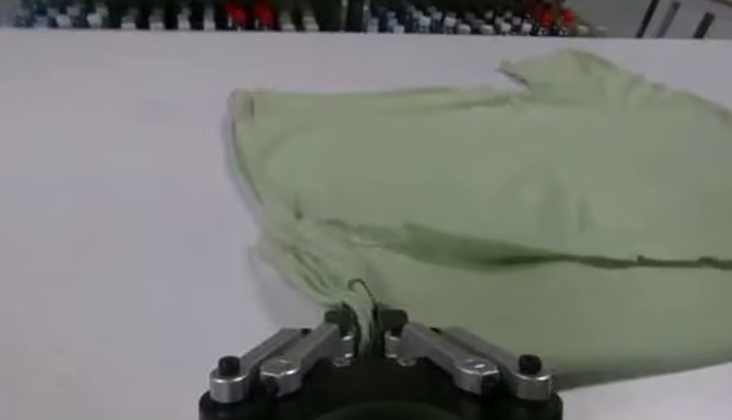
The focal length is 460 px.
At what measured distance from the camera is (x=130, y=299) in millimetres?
257

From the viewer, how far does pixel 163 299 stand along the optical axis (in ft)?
0.85

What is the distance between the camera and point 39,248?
277mm

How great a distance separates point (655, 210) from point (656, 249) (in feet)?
0.18

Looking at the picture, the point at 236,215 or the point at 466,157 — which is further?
the point at 466,157

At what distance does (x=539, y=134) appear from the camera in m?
0.45

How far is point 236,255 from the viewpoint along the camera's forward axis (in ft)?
0.96

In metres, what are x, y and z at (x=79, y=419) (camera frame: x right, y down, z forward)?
(-0.134, 0.098, 0.202)

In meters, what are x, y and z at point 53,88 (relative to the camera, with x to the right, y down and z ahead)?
(-0.308, -0.119, 0.424)

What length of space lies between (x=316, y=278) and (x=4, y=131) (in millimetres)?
314

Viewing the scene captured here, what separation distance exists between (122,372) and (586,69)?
0.60 meters

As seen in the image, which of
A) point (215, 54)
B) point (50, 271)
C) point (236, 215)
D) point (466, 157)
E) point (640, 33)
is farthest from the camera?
point (640, 33)

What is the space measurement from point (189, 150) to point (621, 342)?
33.9 centimetres

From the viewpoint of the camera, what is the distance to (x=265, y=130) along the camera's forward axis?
1.285 feet

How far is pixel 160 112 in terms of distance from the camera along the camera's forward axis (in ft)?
1.36

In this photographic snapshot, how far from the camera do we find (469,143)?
42.2 centimetres

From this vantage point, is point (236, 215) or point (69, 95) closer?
point (236, 215)

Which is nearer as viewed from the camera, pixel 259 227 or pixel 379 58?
pixel 259 227

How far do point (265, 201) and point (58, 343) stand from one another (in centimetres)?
15.1

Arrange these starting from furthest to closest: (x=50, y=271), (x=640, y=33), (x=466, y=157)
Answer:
(x=640, y=33), (x=466, y=157), (x=50, y=271)

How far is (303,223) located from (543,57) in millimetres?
478

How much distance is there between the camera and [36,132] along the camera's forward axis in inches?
14.52

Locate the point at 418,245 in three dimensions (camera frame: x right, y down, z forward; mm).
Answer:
(34, 24, 304)
